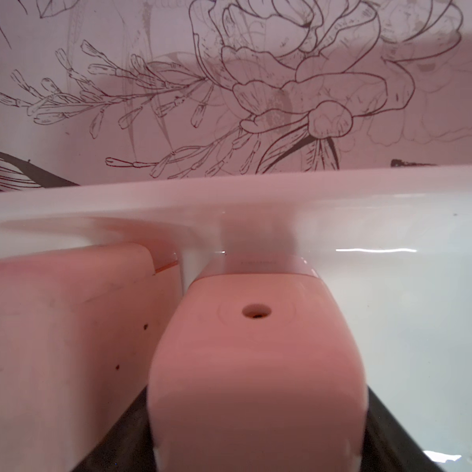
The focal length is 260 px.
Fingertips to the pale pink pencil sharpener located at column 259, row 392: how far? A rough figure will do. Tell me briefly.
It's 0.04 m.
